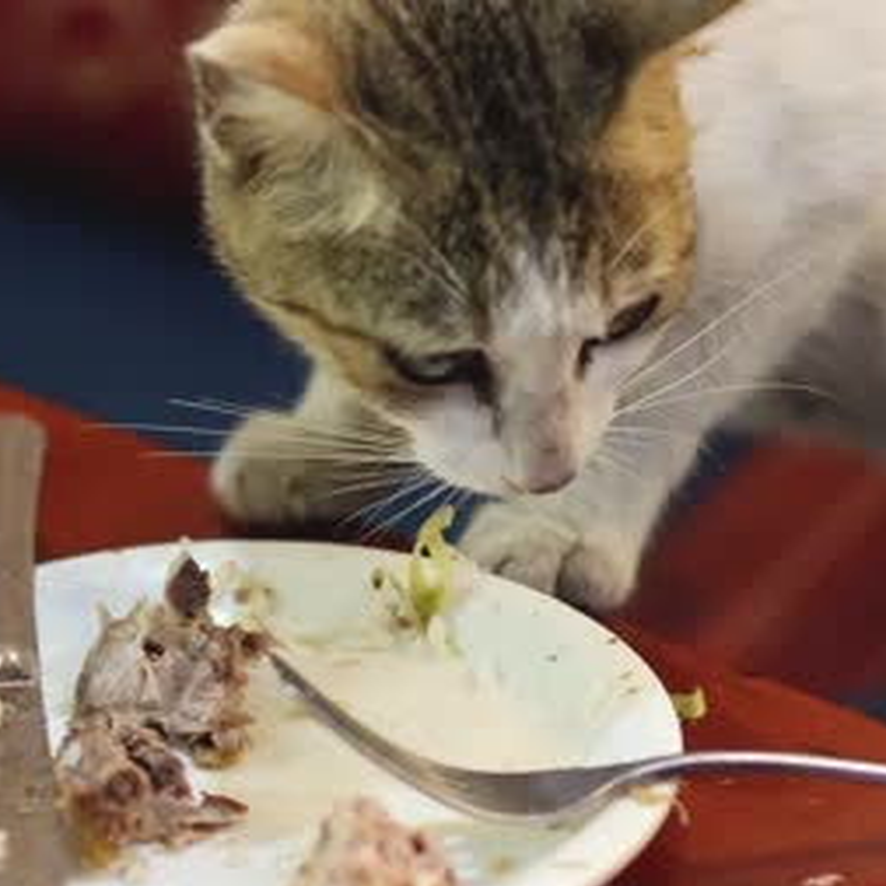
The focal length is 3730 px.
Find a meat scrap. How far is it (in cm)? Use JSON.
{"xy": [155, 723], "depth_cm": 76.4}
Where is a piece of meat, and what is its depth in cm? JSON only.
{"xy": [173, 670], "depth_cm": 77.0}
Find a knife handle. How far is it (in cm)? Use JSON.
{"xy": [5, 537], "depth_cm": 81.8}
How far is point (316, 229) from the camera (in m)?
0.838
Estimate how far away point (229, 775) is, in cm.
76.3
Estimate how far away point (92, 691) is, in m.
0.771
